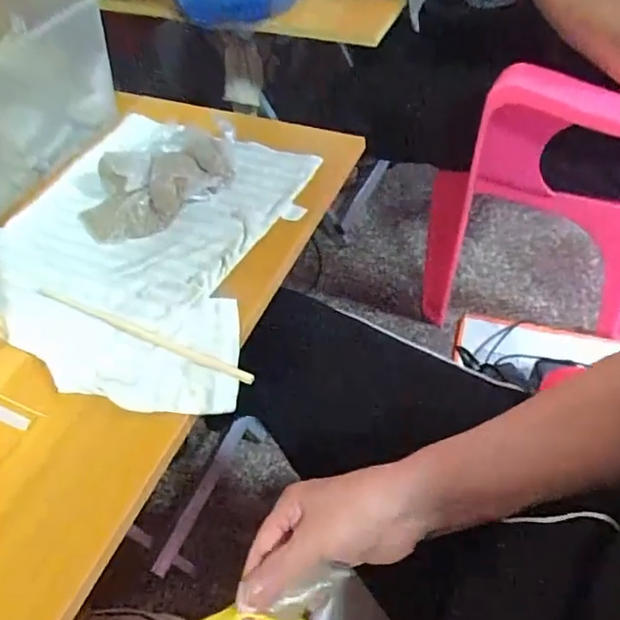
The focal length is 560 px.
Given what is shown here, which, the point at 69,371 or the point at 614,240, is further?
the point at 614,240

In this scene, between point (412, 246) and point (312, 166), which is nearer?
point (312, 166)

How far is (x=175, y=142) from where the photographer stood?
0.566 metres

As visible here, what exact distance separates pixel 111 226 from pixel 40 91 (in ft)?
0.605

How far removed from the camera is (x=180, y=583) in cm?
77.3

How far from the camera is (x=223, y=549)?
82.0 centimetres

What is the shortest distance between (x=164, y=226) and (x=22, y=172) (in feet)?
0.611

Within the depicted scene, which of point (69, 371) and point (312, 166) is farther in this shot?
point (312, 166)

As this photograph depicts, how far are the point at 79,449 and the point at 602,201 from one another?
2.424 feet

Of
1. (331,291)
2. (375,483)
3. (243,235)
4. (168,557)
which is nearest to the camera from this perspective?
(375,483)

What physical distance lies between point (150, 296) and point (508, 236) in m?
0.885

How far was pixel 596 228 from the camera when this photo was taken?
821mm

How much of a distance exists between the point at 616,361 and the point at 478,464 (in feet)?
0.366

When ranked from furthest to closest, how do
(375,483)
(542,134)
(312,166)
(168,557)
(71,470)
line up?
(168,557)
(542,134)
(312,166)
(71,470)
(375,483)

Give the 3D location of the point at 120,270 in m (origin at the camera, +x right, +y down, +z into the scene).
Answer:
(-0.174, -0.036, 0.511)

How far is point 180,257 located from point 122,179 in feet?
0.371

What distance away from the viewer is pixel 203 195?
556 millimetres

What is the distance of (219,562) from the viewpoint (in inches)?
31.81

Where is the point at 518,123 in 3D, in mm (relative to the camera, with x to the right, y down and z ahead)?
(258, -231, 688)

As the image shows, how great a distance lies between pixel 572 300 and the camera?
105.2 centimetres

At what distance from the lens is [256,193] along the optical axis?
56.0 cm

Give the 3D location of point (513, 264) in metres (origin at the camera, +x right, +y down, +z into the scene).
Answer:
(0.409, -0.091, 1.115)

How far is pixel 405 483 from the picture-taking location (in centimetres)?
35.2
